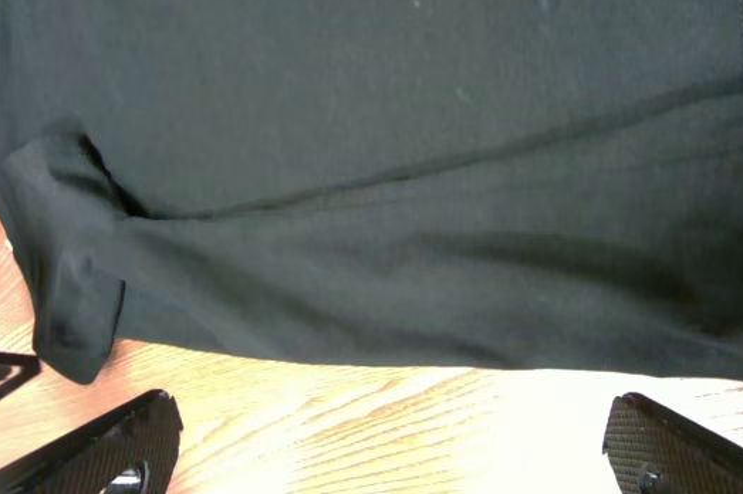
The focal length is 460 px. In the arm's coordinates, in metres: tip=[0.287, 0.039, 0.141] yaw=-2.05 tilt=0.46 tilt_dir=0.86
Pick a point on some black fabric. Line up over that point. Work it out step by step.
Black fabric: pixel (486, 180)
Where the gripper would land: (530, 232)
Gap right in the picture ≈ -0.024 m
Gap up in the picture ≈ 0.022 m
Picture right, in the arm's axes = (cos(yaw), sin(yaw)) = (cos(-2.05), sin(-2.05)) = (-0.461, -0.887)
Picture up, in the arm's axes = (-sin(yaw), cos(yaw)) = (0.887, -0.461)
Move = gap right · picture right + gap up · picture up = -0.024 · (-0.461, -0.887) + 0.022 · (0.887, -0.461) = (0.031, 0.011) m
New position = tip + move = (0.287, 0.039) + (0.031, 0.011) = (0.318, 0.050) m
Length of the move = √(0.031² + 0.011²) = 0.033 m
Lined up already (within 0.02 m)? 0.033 ≥ 0.02, so no
